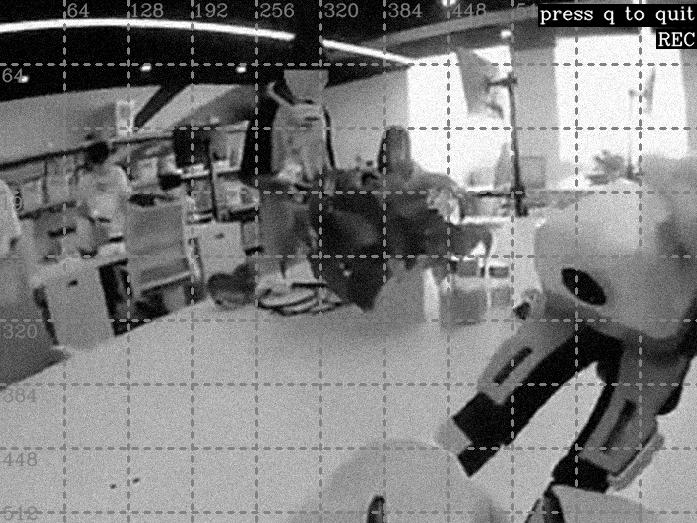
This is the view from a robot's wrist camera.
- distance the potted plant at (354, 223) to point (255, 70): 6.2 m.
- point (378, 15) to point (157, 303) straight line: 4.1 m.
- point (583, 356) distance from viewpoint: 0.2 m.
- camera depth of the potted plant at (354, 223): 0.8 m.
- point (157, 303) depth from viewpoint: 2.9 m.
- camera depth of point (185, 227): 3.0 m.
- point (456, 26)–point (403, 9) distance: 0.7 m.
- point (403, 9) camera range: 4.7 m.
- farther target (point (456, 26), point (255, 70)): Point (255, 70).
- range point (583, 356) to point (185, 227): 3.1 m.
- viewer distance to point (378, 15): 4.9 m.
